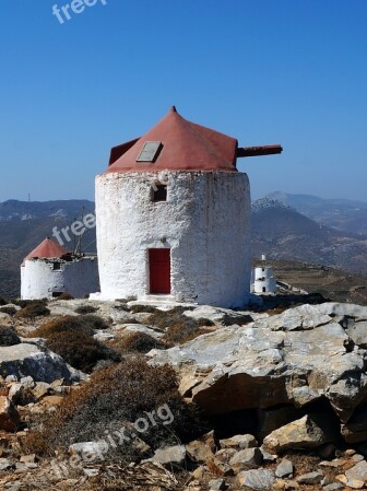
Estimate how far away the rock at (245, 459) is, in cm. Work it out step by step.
Edge pixels: (228, 462), (263, 456)
Physical size ≈ 31.1 cm
Apparent size = √((263 − 228)² + (462 − 456)²) = 36 px
Focal length ≈ 580 px
Depth = focal length × physical size / apparent size = 580 × 31.1 / 36 = 501.1 cm
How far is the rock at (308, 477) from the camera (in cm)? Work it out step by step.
Edge pixels: (295, 479), (325, 477)
Physical size ≈ 25.4 cm
Apparent size = √((325 − 295)² + (479 − 477)²) = 30 px
Depth = focal length × physical size / apparent size = 580 × 25.4 / 30 = 491.1 cm
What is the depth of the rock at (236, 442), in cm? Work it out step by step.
Edge pixels: (219, 446), (256, 439)
Physical size ≈ 35.3 cm
Apparent size = √((256 − 219)² + (446 − 439)²) = 38 px
Depth = focal length × physical size / apparent size = 580 × 35.3 / 38 = 538.8 cm
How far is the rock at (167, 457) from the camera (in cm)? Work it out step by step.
Edge pixels: (151, 457), (187, 456)
Physical size ≈ 32.1 cm
Apparent size = √((187 − 151)² + (457 − 456)²) = 36 px
Depth = focal length × physical size / apparent size = 580 × 32.1 / 36 = 517.2 cm
